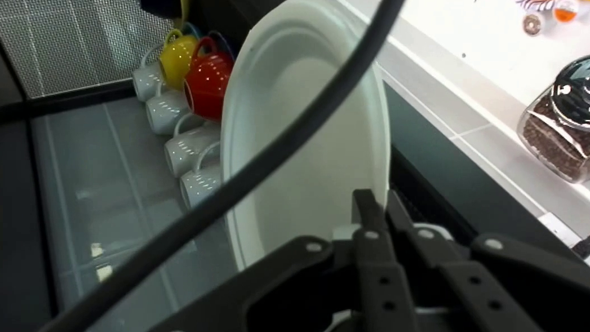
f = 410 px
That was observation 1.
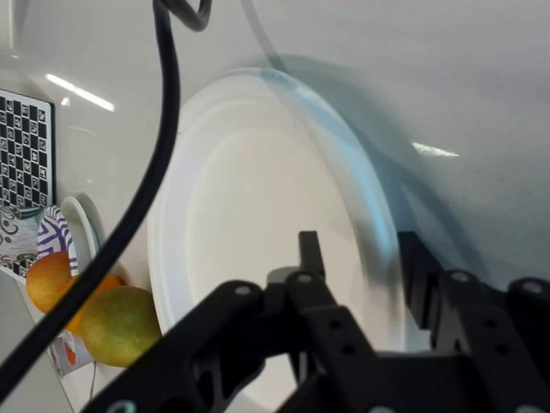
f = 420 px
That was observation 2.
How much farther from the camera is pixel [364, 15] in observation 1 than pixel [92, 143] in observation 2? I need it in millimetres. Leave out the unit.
701
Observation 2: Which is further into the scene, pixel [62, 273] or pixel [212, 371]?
pixel [62, 273]
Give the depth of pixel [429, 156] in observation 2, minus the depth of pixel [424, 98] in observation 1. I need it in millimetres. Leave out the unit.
-770
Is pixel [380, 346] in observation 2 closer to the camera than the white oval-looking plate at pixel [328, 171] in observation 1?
yes
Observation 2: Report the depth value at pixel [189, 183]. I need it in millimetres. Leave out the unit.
288
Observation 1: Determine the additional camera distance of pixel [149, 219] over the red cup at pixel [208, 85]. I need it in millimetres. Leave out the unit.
127
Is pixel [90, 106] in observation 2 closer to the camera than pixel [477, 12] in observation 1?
yes
